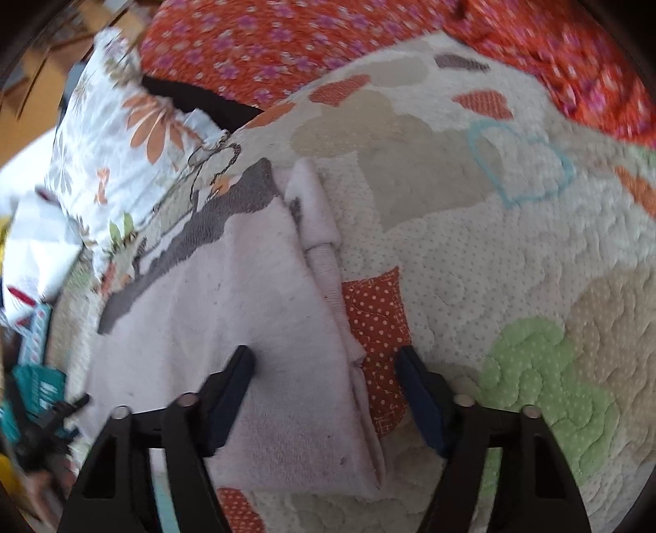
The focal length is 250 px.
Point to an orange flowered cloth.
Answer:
[266,44]

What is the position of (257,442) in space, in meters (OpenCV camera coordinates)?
(-0.031, 0.074, 0.097)

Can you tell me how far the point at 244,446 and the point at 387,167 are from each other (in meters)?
0.201

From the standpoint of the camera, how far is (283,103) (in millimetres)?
321

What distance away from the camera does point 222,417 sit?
7.4 centimetres

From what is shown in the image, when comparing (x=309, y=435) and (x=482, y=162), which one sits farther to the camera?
(x=482, y=162)

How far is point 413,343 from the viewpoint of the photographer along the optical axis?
0.117 m

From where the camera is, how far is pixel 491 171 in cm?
13.5

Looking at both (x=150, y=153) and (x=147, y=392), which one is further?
(x=150, y=153)

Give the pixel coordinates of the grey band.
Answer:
(196, 230)

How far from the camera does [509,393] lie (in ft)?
0.270

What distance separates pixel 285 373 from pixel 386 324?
5.7cm

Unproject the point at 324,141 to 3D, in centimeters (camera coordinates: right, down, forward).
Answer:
(0.1, -13.6, 21.7)

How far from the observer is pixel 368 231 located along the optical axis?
158 mm

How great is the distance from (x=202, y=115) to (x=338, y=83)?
0.242 meters

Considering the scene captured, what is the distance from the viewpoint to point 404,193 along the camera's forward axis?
0.158m

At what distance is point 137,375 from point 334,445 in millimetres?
182

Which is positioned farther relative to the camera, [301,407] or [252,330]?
[252,330]

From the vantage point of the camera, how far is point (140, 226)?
0.370 meters
